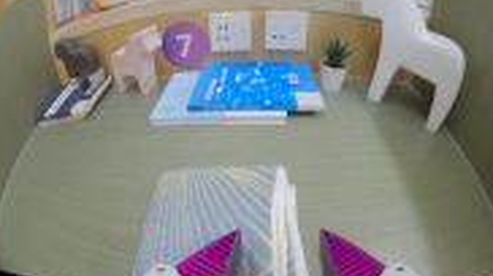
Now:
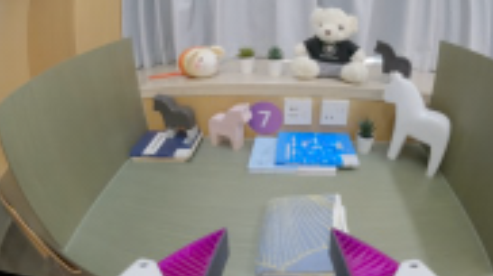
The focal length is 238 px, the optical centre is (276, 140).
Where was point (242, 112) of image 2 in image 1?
[144, 37]
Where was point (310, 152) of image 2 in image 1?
[245, 89]
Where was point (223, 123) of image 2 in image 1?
[125, 57]
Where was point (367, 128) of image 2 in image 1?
[336, 53]
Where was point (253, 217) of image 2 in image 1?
[142, 204]
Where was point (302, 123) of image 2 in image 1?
[237, 48]
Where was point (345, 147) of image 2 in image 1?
[303, 81]
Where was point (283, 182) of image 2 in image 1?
[198, 139]
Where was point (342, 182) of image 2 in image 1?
[296, 135]
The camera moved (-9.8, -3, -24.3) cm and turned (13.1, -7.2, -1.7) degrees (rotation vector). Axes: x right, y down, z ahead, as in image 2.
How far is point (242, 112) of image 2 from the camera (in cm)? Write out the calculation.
Match in image 1: (144, 37)
Lens distortion: too large to triangulate
Estimated depth ≈ 67.7 cm
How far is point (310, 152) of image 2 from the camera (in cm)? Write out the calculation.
Match in image 1: (245, 89)
Lens distortion: small
Corrected for the turn = (245, 89) rotated by (-13.1, 7.2, 1.7) degrees = (276, 144)
Shift in x = 276 − 310 = -34 px
Pixels from centre = 276 − 276 = 0 px
Depth = (focal length × move right − pixels from centre × move ahead) / shift = (238 × (-9.8) − 0 × (-24.3)) / (-34) = (-2332.4 − 0) / (-34) = -2332.4 / (-34) = 68.6 cm
